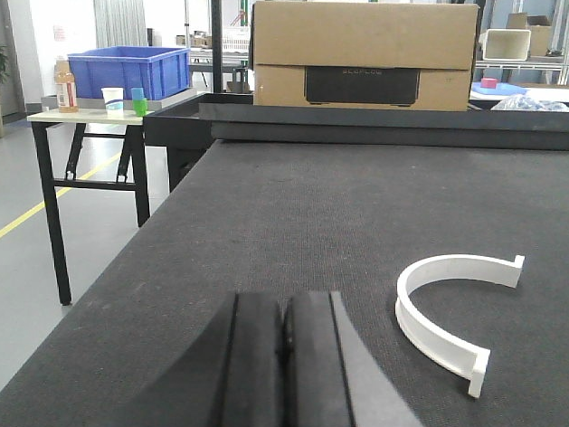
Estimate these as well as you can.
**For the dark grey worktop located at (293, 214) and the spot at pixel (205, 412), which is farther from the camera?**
the dark grey worktop located at (293, 214)

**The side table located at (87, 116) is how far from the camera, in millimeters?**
about 1383 mm

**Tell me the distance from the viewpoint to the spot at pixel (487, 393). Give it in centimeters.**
about 30.6 cm

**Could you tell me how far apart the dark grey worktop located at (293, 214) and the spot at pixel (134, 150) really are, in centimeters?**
about 94.7 cm

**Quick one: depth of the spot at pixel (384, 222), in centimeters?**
about 57.3 cm

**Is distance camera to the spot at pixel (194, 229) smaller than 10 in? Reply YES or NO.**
NO

